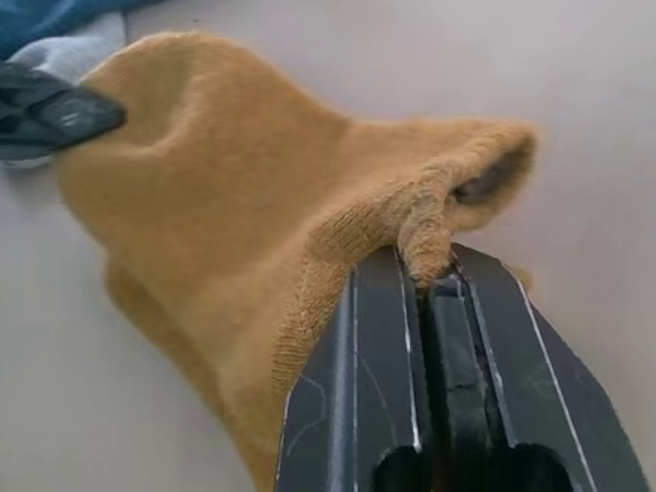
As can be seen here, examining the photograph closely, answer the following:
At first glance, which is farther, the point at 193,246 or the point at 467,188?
the point at 193,246

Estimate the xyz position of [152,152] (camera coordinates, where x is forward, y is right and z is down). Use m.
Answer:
(0.159, -0.047, -0.025)

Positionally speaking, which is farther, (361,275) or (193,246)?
(193,246)

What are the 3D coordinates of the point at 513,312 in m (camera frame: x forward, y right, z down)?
(0.069, 0.022, 0.008)

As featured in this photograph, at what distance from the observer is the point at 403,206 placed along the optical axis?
0.09m

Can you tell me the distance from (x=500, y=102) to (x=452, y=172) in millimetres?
117

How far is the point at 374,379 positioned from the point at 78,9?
0.27 meters

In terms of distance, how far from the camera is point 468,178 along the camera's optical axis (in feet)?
0.32

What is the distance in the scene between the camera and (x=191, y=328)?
151 millimetres

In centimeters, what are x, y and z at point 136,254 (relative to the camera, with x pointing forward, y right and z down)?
(16.0, -5.1, 0.2)

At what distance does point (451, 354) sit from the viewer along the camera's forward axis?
6.5cm

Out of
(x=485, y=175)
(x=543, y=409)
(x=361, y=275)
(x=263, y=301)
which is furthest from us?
(x=263, y=301)

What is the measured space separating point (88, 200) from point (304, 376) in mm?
122

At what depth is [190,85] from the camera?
6.51 inches

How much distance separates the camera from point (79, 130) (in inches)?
6.76

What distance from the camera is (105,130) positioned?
17.2 centimetres

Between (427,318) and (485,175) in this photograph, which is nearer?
(427,318)

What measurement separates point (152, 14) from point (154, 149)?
150mm

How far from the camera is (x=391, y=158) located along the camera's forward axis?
135 mm

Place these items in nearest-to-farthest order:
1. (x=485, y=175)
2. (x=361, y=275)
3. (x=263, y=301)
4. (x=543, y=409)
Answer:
(x=543, y=409)
(x=361, y=275)
(x=485, y=175)
(x=263, y=301)

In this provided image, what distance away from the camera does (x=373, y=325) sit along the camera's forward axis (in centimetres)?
6.9

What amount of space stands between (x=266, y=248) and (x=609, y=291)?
0.308 feet
